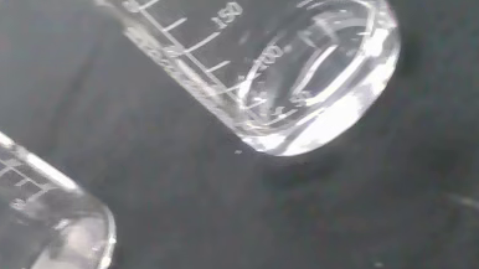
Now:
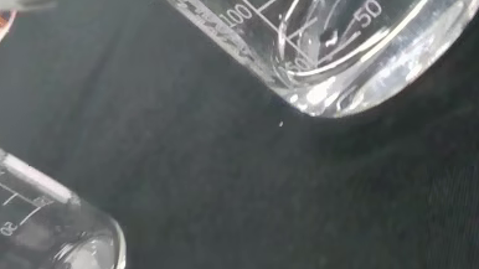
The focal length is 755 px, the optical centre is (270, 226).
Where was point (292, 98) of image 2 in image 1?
[247, 139]
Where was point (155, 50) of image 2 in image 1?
[140, 61]
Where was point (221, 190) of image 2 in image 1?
[191, 195]
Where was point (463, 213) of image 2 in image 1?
[349, 240]
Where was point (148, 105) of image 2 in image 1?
[133, 111]
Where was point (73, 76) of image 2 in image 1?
[64, 65]
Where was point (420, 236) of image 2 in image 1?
[322, 251]
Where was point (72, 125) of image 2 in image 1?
[64, 113]
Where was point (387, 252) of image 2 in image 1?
[301, 259]
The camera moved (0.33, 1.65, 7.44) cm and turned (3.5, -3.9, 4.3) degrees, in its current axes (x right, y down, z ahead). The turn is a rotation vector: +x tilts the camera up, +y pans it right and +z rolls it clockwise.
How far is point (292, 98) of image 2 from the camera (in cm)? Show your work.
Same point in image 1: (247, 139)
Lens distortion: small
Without the rotation = (247, 139) rotated by (-3.5, 3.9, -4.3) degrees = (294, 185)
Disparity in y = 185 - 98 = 87 px
Pixels from centre = 185 - 226 = -41 px
Depth = (focal length * move down - pixels from centre * move ahead) / disparity = (755 * 1.65 - (-41) * 7.44) / 87 = (1245.75 - (-305.04)) / 87 = 1550.79 / 87 = 17.8 cm
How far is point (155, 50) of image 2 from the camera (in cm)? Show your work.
Same point in image 1: (140, 61)
Lens distortion: small
Without the rotation = (140, 61) rotated by (-3.5, 3.9, -4.3) degrees = (183, 118)
Disparity in y = 118 - 50 = 68 px
Pixels from centre = 118 - 226 = -108 px
Depth = (focal length * move down - pixels from centre * move ahead) / disparity = (755 * 1.65 - (-108) * 7.44) / 68 = (1245.75 - (-803.52)) / 68 = 2049.27 / 68 = 30.1 cm
